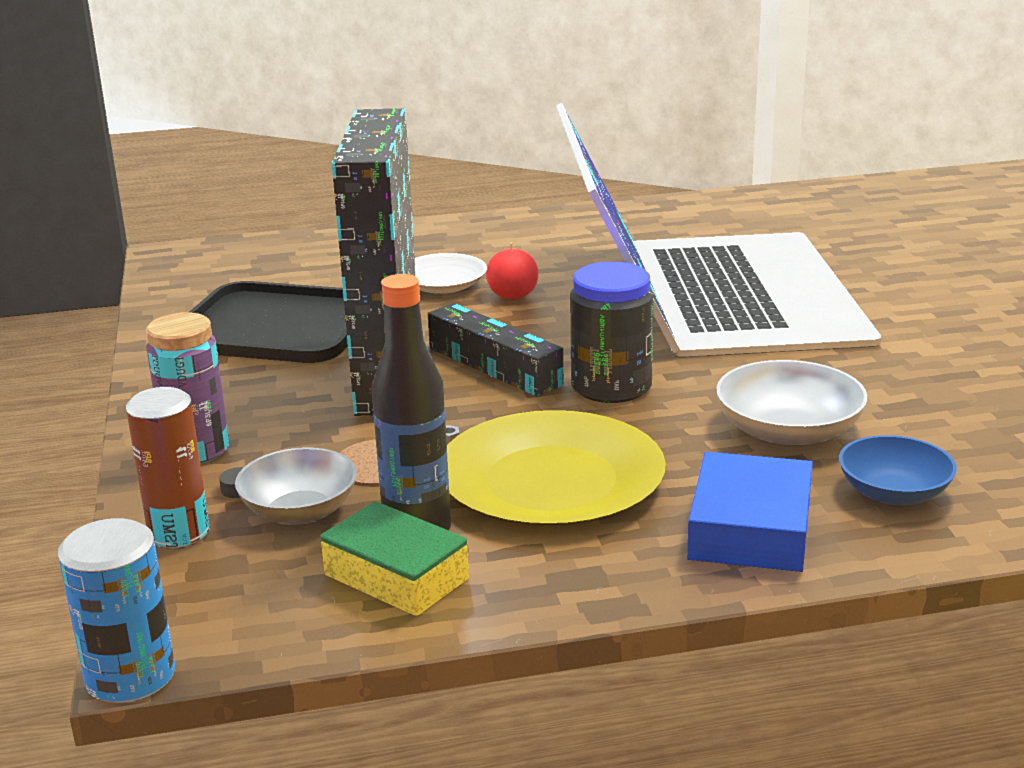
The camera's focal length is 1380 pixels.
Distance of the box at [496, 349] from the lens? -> Depth: 1.5 meters.
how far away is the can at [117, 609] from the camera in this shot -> Looks like 1.0 meters.
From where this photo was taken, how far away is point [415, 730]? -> Roughly 2.3 meters.
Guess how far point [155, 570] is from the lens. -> The camera is 1.0 meters from point [155, 570].
